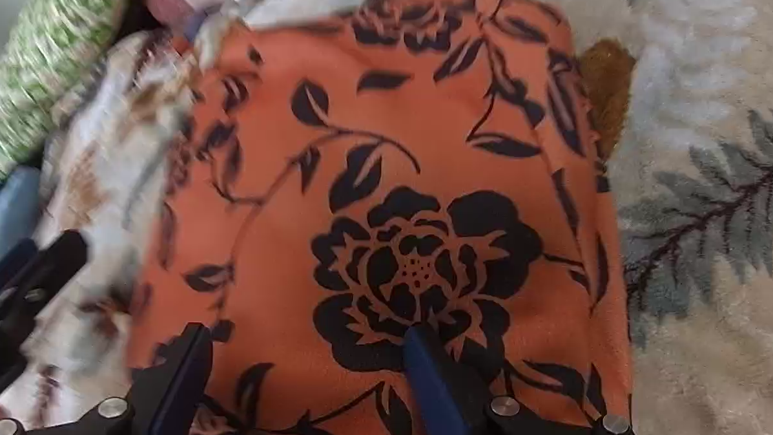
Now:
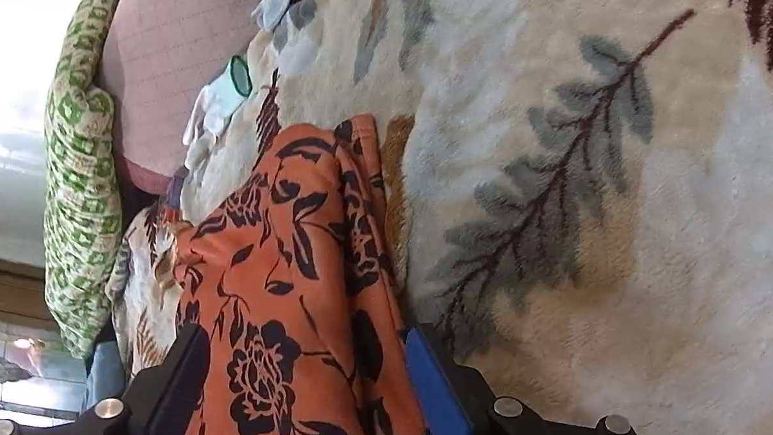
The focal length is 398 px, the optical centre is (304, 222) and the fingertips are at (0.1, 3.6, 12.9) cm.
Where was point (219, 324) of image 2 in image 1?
[302, 166]
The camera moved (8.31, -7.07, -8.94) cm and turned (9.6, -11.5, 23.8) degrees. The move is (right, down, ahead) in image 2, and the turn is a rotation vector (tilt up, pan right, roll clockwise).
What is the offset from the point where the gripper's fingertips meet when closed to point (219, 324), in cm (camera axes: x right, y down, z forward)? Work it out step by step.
In image 1: (302, 166)
Lens distortion: small
Corrected for the turn = (302, 166) rotated by (-9.6, 11.5, -23.8) degrees = (371, 220)
Disparity in x = 371 - 219 = 152 px
Pixels from centre = 371 - 304 = 67 px
Depth = (focal length * move right - pixels from centre * move ahead) / disparity = (398 * 8.31 - 67 * (-8.94)) / 152 = (3307.38 - (-598.98)) / 152 = 3906.36 / 152 = 25.7 cm
Right of the camera: about -5.8 cm
Down from the camera: about 6.9 cm
From the fingertips = (right, down, depth) - fingertips = (-5.8, 6.9, 25.7) - (0.1, 3.6, 12.9) = (-5.9, 3.3, 12.8) cm
Is that point where the fingertips would close? no
